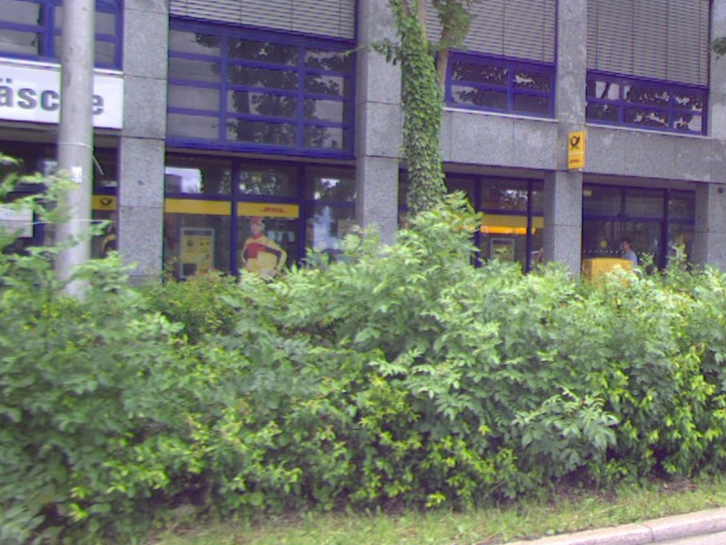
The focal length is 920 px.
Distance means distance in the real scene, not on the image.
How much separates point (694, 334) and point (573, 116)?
11235 millimetres

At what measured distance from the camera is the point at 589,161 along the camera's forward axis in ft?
56.4

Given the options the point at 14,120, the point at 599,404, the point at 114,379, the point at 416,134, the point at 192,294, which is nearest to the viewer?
the point at 114,379

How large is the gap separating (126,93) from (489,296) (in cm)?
967

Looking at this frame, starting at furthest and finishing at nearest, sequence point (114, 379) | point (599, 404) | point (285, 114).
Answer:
point (285, 114) → point (599, 404) → point (114, 379)

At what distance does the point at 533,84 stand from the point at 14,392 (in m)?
13.6

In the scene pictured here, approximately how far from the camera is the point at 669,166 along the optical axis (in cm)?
1779

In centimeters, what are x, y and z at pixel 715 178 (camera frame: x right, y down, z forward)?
(737, -192, 1833)

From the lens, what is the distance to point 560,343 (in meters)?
6.01

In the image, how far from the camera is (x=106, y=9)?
573 inches

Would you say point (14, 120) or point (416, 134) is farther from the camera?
point (14, 120)

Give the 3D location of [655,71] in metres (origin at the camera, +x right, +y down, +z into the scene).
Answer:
(5.85, -3.90, 17.75)

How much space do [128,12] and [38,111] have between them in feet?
6.26

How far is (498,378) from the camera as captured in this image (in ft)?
18.7

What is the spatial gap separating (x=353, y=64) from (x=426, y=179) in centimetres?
535

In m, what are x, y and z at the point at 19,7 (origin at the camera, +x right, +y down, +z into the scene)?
(-4.71, -3.59, 14.14)

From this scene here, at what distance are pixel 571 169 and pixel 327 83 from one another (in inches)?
188

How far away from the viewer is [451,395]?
5.47 m

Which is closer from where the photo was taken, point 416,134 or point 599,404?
point 599,404

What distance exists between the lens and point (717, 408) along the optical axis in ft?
19.7

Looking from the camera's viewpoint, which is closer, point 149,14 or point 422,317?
point 422,317

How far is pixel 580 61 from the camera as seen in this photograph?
56.0ft

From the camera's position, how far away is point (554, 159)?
17.0 metres
